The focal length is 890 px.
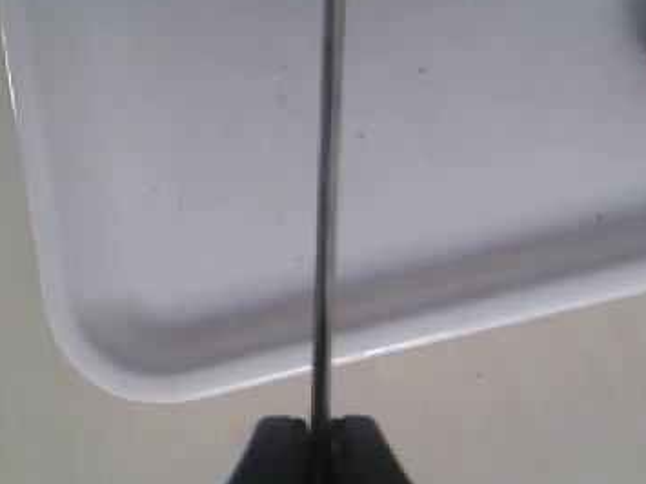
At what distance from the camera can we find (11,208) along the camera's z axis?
239 millimetres

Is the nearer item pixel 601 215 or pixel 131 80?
pixel 601 215

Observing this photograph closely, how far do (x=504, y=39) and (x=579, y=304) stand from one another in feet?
0.225

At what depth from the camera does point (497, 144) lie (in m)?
0.218

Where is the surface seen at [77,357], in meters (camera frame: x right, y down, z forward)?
(-0.060, 0.028, 0.219)

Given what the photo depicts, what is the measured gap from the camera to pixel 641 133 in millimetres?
213

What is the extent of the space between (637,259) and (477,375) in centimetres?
4.5

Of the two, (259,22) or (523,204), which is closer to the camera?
(523,204)

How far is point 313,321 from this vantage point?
216 mm

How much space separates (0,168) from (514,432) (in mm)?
149

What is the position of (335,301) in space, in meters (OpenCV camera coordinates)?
(0.003, 0.014, 0.217)

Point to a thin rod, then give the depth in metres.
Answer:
(330, 106), 0.229 metres

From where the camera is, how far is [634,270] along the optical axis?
20.3 centimetres

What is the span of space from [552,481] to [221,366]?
8.0 cm

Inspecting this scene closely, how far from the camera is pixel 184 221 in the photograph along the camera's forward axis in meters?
0.229

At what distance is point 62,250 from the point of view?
0.757 feet

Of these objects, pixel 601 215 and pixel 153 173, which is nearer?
pixel 601 215

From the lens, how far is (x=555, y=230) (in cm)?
21.2
